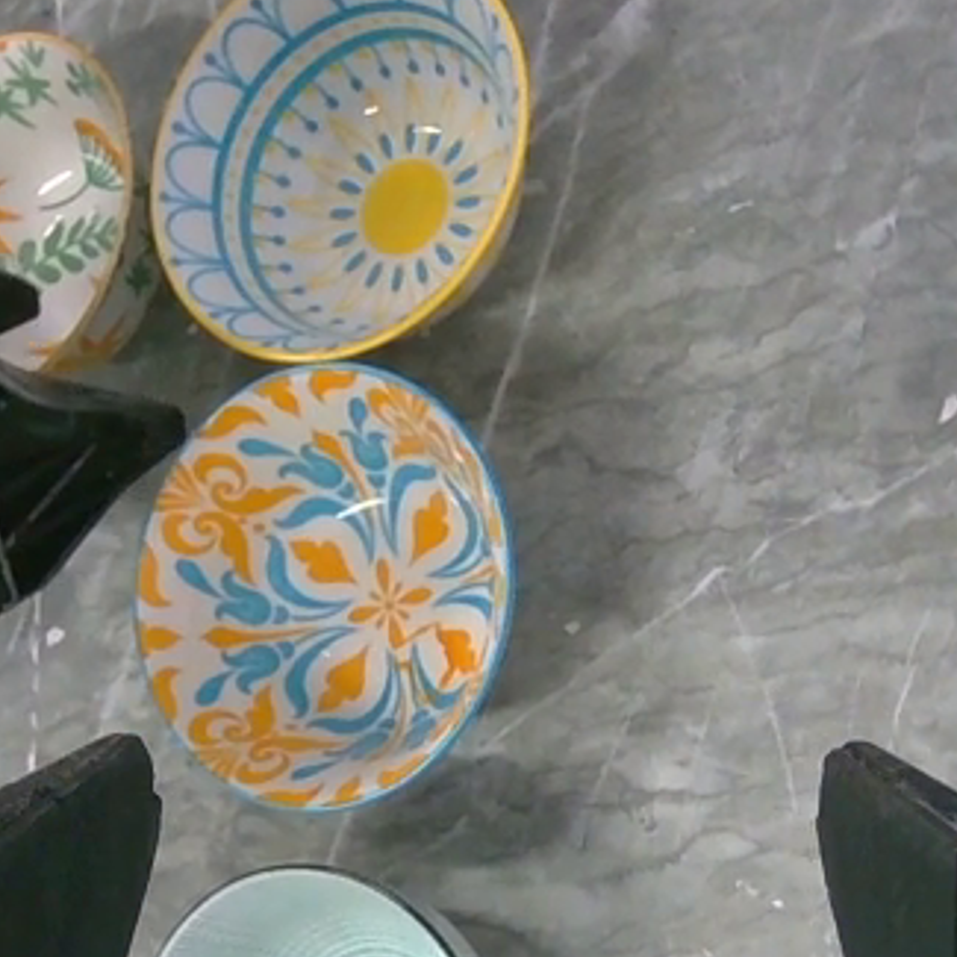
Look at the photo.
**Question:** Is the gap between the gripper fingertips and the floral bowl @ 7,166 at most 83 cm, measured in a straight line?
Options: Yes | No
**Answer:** Yes

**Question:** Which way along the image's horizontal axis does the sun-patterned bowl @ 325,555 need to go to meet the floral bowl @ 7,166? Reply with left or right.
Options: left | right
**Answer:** left

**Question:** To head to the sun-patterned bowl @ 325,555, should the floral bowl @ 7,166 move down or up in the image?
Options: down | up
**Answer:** down

